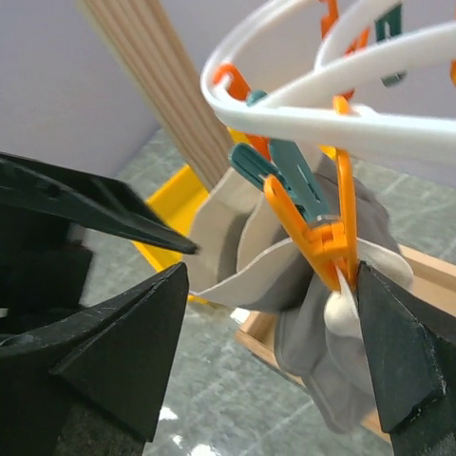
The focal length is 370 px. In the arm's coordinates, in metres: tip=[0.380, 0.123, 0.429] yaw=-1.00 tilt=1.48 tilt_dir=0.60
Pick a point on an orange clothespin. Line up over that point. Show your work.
Orange clothespin: pixel (326, 241)
Going straight down, the gripper lands at: (374, 414)
Error right in the picture ≈ 0.024 m (as if seen from straight overhead; perspective puts the point's pixel left of the landing spot)
Error up in the picture ≈ 0.008 m
Picture right, in the arm's axes = (cos(yaw), sin(yaw)) = (cos(-1.00), sin(-1.00)) = (0.540, -0.841)
Picture up, in the arm's axes = (-sin(yaw), cos(yaw)) = (0.841, 0.540)
Move = error right * picture right + error up * picture up = 0.024 * (0.540, -0.841) + 0.008 * (0.841, 0.540) = (0.020, -0.016) m
Goal = tip + move = (0.380, 0.123) + (0.020, -0.016) = (0.400, 0.107) m
Length of the move = sqrt(0.020^2 + (-0.016)^2) = 0.026 m
Lined up before moving (within 0.02 m)? 0.026 >= 0.02, so no
